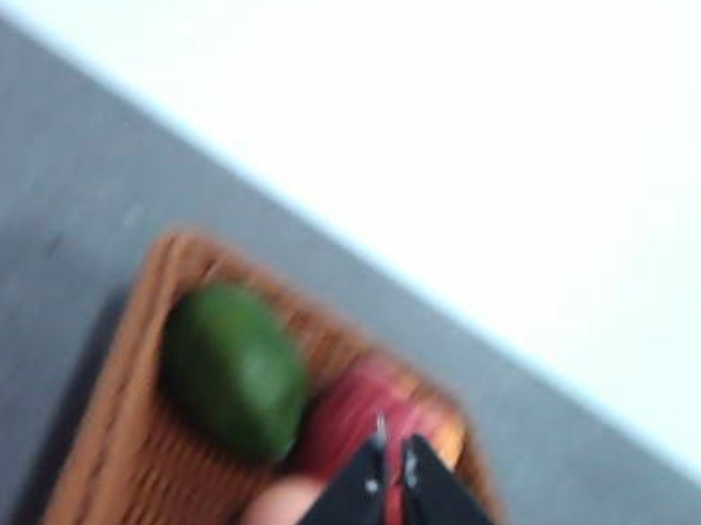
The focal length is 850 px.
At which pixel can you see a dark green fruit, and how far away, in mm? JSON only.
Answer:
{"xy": [232, 368], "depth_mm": 364}

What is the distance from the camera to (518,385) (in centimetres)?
75.9

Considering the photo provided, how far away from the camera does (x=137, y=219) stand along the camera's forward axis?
1.759 ft

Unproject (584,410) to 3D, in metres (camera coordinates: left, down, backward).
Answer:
(-0.232, 0.147, -0.834)

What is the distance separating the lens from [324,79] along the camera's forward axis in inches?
27.96

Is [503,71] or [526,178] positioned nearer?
[503,71]

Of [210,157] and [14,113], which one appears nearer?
[14,113]

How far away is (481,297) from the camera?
81.6 cm

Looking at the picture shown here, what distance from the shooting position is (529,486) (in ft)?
1.960

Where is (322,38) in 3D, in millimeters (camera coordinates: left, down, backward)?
(23, -183, -693)

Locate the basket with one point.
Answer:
(107,522)

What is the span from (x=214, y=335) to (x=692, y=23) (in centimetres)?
53.3

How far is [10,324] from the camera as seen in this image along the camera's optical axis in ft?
1.247

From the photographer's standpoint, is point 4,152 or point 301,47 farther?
point 301,47

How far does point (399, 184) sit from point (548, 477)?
11.16 inches

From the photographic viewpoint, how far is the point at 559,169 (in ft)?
2.482

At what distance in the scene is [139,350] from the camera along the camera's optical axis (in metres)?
0.303

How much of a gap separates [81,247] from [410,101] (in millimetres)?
346

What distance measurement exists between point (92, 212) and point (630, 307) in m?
0.541
